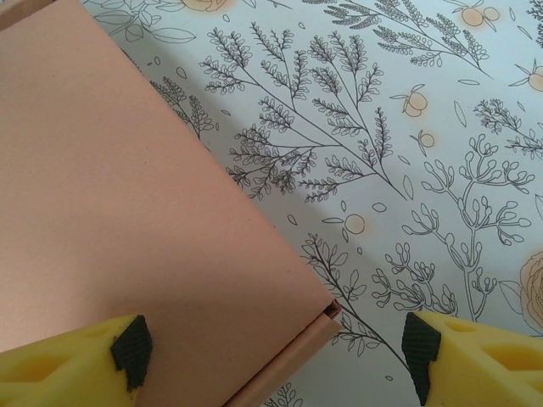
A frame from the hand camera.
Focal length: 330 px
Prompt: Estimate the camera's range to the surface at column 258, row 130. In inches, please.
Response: 6.0 inches.

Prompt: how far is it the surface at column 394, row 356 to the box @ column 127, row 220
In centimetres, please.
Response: 11.7 centimetres.

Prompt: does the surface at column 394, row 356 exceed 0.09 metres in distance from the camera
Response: Yes.

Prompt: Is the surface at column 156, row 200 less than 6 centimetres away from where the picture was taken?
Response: No.

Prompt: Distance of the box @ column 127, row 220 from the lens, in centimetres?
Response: 10.1 centimetres.

